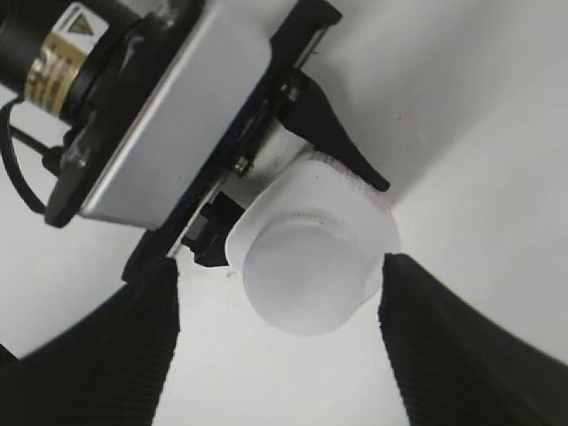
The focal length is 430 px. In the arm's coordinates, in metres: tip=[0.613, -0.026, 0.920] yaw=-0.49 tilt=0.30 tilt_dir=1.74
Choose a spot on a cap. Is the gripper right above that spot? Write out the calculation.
Cap: pixel (306, 280)
Spot straight below the gripper: (289, 271)
Gap right in the picture ≈ 0.005 m
Gap up in the picture ≈ -0.002 m
Picture right, in the arm's axes = (cos(yaw), sin(yaw)) = (cos(-0.49), sin(-0.49)) = (0.882, -0.471)
Picture up, in the arm's axes = (-sin(yaw), cos(yaw)) = (0.471, 0.882)
Move = gap right * picture right + gap up * picture up = 0.005 * (0.882, -0.471) + (-0.002) * (0.471, 0.882) = (0.003, -0.004) m
Goal = tip + move = (0.613, -0.026) + (0.003, -0.004) = (0.616, -0.030) m
Distance to move = sqrt(0.003^2 + (-0.004)^2) = 0.005 m
Lined up (within 0.02 m)? 0.005 < 0.02, so yes
